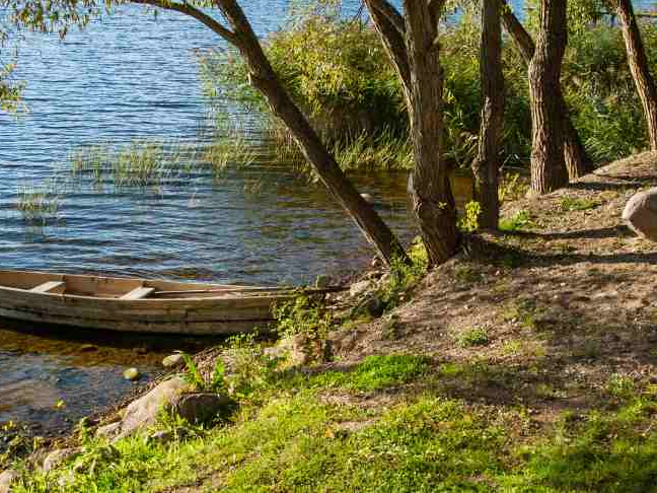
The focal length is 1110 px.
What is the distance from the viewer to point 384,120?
27987mm

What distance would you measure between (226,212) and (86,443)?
13.2 meters

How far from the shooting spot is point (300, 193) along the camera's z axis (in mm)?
24977

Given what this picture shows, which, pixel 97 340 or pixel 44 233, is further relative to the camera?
pixel 44 233

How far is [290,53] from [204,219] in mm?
4907

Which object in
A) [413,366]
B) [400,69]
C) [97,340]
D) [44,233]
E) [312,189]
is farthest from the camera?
[312,189]

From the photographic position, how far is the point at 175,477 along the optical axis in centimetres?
846

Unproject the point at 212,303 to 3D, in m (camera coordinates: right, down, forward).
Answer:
(-1.62, 0.80, 15.35)

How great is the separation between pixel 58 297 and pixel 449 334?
6976 millimetres

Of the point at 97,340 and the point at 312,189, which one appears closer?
the point at 97,340

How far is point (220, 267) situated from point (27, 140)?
42.6ft

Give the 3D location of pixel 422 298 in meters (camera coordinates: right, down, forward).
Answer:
(1.04, 0.59, 12.61)

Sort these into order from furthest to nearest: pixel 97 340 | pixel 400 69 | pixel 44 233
pixel 44 233
pixel 97 340
pixel 400 69

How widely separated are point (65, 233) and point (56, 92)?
17.3 meters

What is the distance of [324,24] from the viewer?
22473 mm

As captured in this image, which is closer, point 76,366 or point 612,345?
point 612,345

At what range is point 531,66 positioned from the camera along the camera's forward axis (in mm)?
17276

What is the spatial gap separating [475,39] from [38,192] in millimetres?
10534

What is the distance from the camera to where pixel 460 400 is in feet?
29.7

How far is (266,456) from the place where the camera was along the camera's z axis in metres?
8.34

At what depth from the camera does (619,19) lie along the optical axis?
67.4 feet

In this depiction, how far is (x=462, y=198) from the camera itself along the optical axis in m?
24.4

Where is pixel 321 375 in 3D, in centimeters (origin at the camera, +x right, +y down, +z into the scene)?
(-7, 119, 1028)
